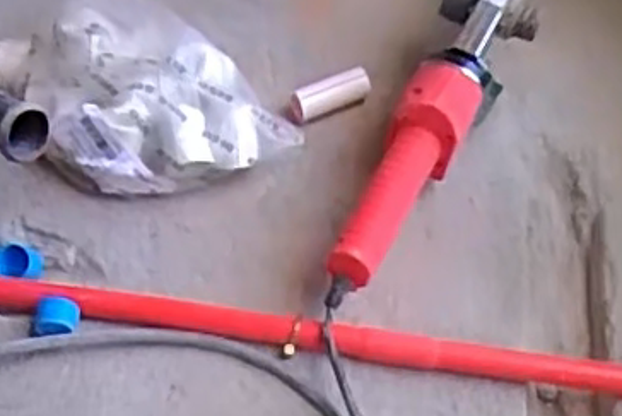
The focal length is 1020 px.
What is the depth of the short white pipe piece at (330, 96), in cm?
79.9
